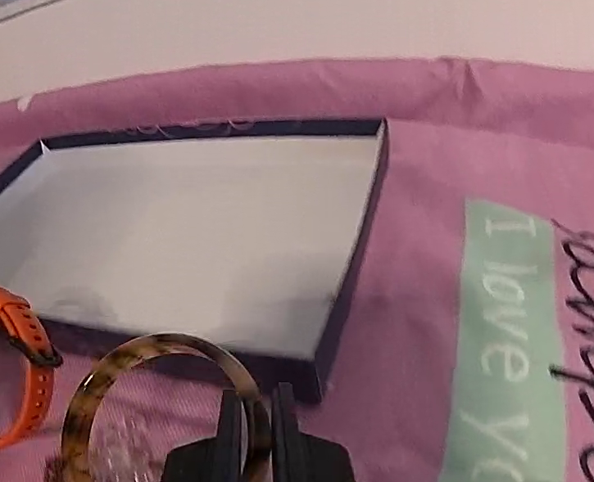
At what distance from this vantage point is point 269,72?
0.39m

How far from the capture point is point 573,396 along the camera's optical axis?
0.17 m

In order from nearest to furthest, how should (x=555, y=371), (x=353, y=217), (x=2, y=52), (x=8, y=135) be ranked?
(x=555, y=371) < (x=353, y=217) < (x=2, y=52) < (x=8, y=135)

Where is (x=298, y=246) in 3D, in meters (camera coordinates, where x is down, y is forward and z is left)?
(0.003, 0.270, -0.001)

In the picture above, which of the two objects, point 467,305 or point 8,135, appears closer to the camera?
point 467,305

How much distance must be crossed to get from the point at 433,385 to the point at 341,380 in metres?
0.04

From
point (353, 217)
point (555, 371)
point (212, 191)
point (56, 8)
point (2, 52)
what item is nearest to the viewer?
point (555, 371)

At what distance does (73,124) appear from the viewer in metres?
0.46

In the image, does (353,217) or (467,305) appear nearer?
(467,305)

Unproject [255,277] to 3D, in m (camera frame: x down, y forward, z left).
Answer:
(0.018, 0.257, 0.021)

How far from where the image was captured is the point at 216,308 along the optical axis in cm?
24.5

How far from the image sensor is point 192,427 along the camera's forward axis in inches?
7.59

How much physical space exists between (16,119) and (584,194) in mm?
532

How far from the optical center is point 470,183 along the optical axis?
0.28 meters

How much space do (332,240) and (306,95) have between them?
0.523 ft

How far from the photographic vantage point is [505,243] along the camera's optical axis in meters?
0.24

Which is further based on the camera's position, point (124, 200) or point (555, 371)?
point (124, 200)

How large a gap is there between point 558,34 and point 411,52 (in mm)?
115

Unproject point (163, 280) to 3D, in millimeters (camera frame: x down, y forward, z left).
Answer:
(21, 266, 73)

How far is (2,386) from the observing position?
222mm

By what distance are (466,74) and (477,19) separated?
1.70 inches

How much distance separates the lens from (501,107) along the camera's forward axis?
336mm

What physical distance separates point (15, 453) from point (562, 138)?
394mm
